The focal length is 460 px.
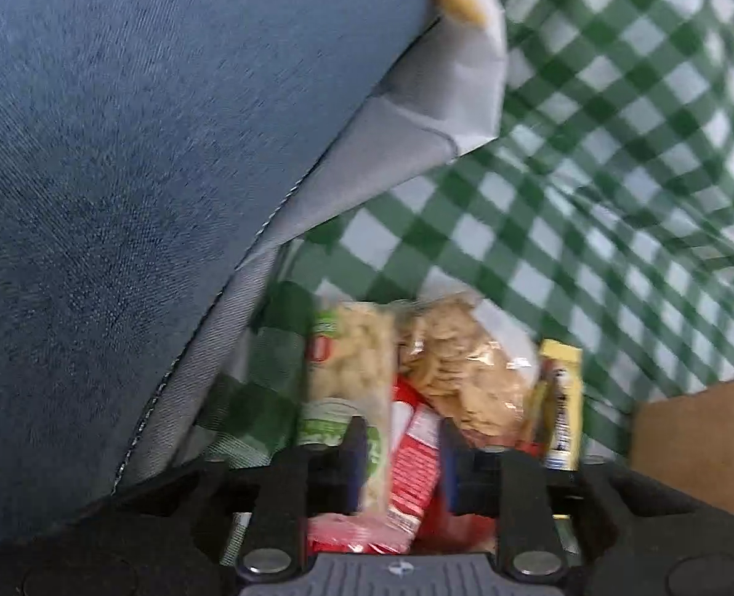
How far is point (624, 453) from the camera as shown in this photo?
321mm

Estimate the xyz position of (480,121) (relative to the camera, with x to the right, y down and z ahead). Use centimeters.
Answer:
(7.9, -12.6, 30.2)

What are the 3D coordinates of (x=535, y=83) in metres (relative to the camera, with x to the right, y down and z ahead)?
(0.157, -0.209, 0.384)

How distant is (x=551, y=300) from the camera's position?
1.114 ft

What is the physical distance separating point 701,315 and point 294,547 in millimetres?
555

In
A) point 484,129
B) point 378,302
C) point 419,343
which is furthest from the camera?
point 484,129

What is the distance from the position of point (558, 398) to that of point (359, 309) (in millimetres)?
146

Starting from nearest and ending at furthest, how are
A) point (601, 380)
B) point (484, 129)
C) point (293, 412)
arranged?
point (293, 412) → point (484, 129) → point (601, 380)

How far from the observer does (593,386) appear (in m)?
0.328

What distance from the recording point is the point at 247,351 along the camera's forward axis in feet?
0.683

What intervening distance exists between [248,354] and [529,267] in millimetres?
233

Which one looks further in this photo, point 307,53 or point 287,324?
point 287,324

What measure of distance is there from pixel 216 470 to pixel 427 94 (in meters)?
0.306

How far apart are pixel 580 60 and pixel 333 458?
40.9 cm

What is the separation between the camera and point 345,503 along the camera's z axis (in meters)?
0.097

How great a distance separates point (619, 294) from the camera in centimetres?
39.5

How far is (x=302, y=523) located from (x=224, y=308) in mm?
162

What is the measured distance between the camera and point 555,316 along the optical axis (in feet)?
1.099

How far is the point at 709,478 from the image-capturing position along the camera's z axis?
23.4 cm

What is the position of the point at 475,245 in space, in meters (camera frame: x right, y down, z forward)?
(0.079, -0.039, 0.328)

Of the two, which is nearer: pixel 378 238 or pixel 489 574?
pixel 489 574

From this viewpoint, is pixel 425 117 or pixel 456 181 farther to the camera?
pixel 456 181

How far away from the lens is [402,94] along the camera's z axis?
0.334 meters
